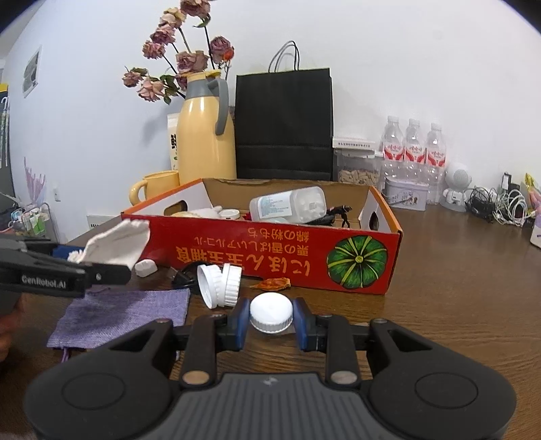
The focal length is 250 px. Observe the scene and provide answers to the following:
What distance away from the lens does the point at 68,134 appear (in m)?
0.93

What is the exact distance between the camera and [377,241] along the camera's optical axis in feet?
0.70

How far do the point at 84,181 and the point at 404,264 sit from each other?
138.5 centimetres

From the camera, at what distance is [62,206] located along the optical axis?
115.1 cm

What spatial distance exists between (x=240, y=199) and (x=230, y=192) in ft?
0.08

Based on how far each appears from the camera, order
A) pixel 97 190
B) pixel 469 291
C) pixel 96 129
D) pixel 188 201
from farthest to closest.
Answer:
pixel 97 190, pixel 96 129, pixel 188 201, pixel 469 291

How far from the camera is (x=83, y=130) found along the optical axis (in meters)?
0.88

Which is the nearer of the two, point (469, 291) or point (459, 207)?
point (469, 291)

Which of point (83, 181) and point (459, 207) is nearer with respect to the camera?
point (459, 207)

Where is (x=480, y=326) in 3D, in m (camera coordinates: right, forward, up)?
(0.208, 0.175, -0.082)

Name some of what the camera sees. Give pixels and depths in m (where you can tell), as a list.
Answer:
- yellow jug [206, 142]: 0.492 m
- clear plastic container [291, 205]
- purple cloth pouch [125, 315]: 0.201 m
- small white block [145, 267]: 0.278 m
- red box [271, 250]: 0.245 m
- orange wrapper [274, 283]: 0.247 m

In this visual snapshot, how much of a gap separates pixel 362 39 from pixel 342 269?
2.190 ft

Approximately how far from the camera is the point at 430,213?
1.647 ft

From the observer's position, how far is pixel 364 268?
0.23 metres

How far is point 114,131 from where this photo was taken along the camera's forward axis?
83.5 centimetres

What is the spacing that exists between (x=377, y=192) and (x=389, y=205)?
22.3cm

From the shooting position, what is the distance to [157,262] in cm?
29.5

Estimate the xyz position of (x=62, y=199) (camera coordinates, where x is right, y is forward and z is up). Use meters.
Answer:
(-1.283, 1.128, 0.274)
